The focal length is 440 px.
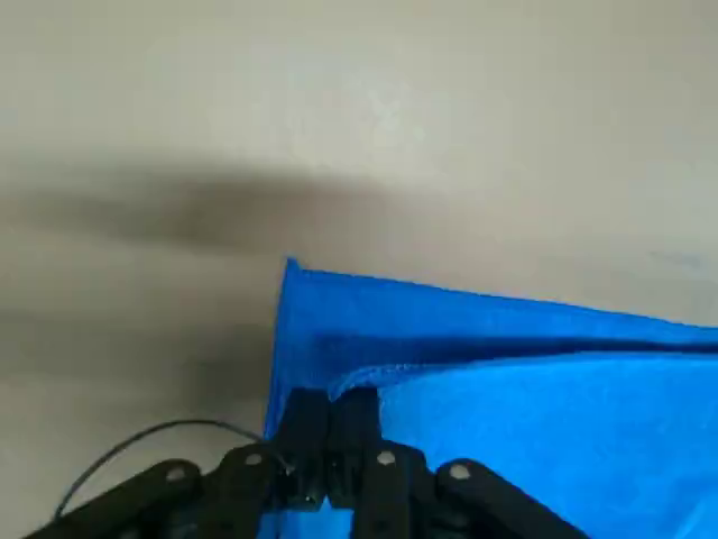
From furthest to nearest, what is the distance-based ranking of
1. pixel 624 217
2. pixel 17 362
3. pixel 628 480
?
1. pixel 628 480
2. pixel 624 217
3. pixel 17 362

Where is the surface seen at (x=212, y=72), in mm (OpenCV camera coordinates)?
(-64, -86, 184)

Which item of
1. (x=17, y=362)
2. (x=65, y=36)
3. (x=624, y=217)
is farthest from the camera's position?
(x=624, y=217)

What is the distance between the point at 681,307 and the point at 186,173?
27.0 cm

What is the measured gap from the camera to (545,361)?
0.758 ft

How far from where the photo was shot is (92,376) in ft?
0.680

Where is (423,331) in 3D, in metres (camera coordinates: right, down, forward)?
(0.031, 0.029, 0.220)

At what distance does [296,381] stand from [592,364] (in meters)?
0.159

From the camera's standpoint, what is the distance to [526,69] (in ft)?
0.657

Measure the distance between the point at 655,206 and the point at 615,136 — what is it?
0.147 feet

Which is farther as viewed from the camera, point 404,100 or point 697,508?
point 697,508

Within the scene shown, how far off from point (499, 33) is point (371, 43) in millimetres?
59

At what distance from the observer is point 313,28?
185mm

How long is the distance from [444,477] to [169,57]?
188 millimetres

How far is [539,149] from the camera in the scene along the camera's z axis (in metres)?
0.210

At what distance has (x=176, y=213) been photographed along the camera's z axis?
0.195m

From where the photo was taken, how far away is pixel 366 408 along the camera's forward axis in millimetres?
132

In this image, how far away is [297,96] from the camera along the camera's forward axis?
0.625ft

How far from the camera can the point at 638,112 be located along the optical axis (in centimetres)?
21.2

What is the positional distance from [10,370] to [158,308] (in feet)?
0.244

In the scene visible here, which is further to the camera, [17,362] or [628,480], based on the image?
[628,480]

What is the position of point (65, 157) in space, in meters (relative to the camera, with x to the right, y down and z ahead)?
(-0.127, -0.050, 0.184)

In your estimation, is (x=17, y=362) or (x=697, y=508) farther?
(x=697, y=508)
